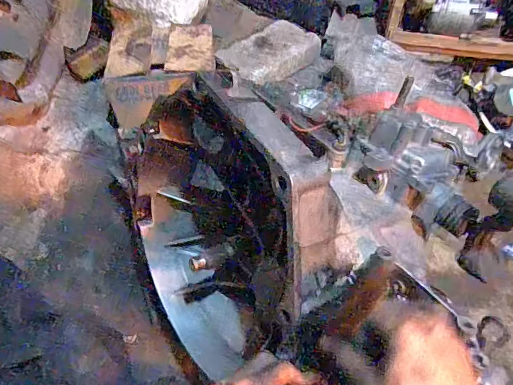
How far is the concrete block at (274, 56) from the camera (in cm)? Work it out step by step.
Edges: (233, 75), (315, 33)
Physical span ≈ 26.3 cm
Apparent span = √((315 - 233)² + (75 - 33)²) = 92 px
Focal length ≈ 420 px
Distance = focal length × physical span / apparent span = 420 × 26.3 / 92 = 120.1 cm
